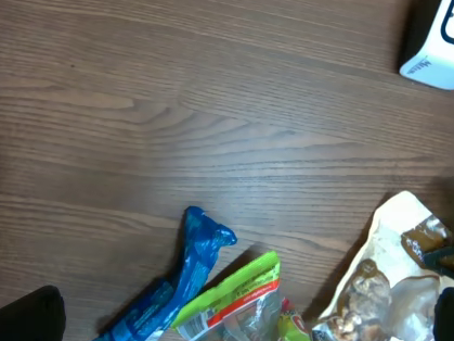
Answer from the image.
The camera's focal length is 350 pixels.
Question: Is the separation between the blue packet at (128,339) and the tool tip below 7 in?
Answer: No.

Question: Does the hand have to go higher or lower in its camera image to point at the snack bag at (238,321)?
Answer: Down.

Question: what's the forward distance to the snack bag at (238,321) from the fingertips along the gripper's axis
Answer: 7.0 in.

